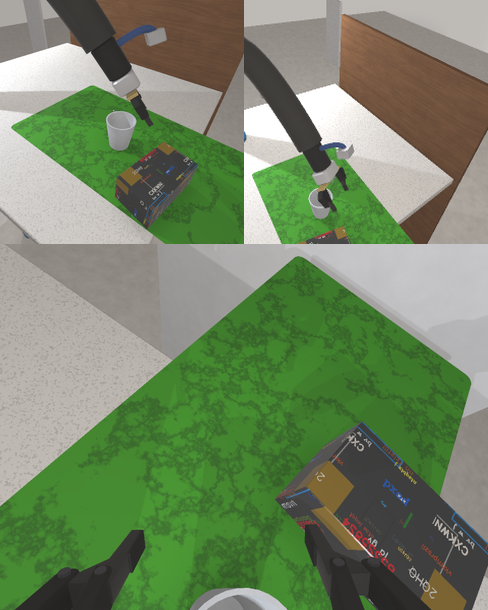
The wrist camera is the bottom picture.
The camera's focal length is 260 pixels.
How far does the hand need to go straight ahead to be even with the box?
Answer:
~44mm
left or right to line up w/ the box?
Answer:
right
